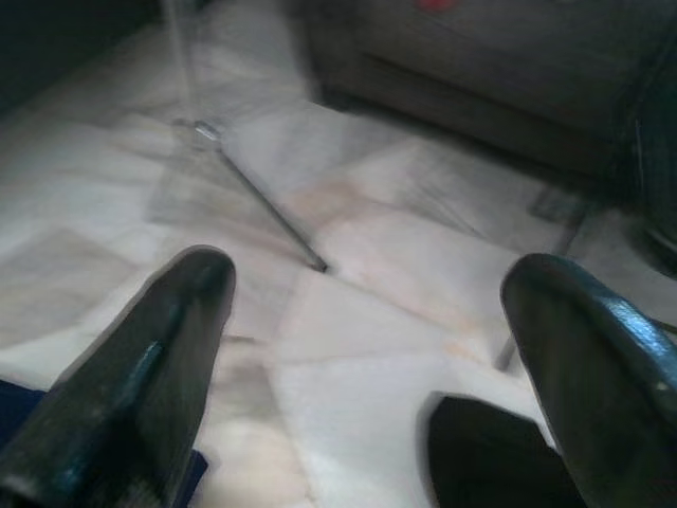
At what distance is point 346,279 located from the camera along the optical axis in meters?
0.91

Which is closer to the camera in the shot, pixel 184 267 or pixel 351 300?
pixel 184 267

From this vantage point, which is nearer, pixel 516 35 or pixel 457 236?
pixel 516 35

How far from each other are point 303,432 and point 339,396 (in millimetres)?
88

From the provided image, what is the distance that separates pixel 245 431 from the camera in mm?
739

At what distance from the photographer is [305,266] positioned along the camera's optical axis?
92.0cm

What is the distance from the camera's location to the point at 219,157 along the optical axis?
745mm

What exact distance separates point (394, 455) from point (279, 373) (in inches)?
9.78

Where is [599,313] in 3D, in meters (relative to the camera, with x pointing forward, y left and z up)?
(0.073, -0.045, -0.010)

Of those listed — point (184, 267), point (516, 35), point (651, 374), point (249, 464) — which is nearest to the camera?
point (651, 374)

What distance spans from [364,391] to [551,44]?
0.76 m

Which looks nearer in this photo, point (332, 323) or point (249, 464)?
point (249, 464)

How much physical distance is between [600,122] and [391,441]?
764mm

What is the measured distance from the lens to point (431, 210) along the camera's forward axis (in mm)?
1009

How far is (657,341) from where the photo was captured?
0.07 meters

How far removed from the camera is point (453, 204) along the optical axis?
1019mm

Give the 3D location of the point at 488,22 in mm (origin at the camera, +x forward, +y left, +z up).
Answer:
(826, -293, 462)

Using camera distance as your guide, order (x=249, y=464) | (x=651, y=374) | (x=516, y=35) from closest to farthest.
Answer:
(x=651, y=374) → (x=249, y=464) → (x=516, y=35)

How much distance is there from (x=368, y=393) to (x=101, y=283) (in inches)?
23.23

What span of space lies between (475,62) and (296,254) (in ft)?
1.79

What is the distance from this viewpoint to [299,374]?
31.40 inches

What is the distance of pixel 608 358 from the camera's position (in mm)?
68

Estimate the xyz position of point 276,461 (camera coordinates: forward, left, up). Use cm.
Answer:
(71.4, 10.4, -34.1)
